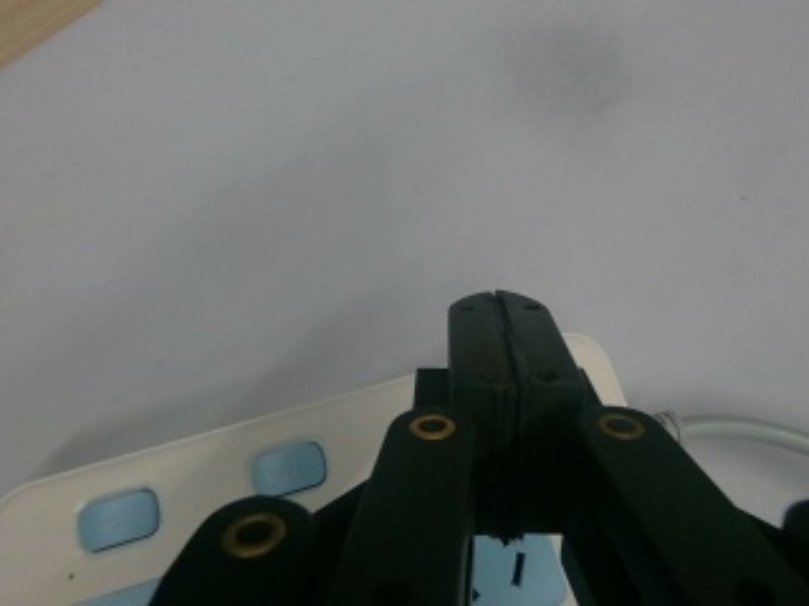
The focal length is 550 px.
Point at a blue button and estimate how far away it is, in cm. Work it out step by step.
Pixel: (286, 465)
Opposite edges: (252, 482), (322, 459)
Size in pixels = sqrt((322 - 252)**2 + (482 - 459)**2) = 74 px
Actual size ~ 1.8 cm
Depth = focal length * actual size / size in pixels = 550 * 1.8 / 74 = 13.4 cm
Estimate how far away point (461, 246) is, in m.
0.196
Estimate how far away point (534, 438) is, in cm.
8.0
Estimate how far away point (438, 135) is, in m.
0.209
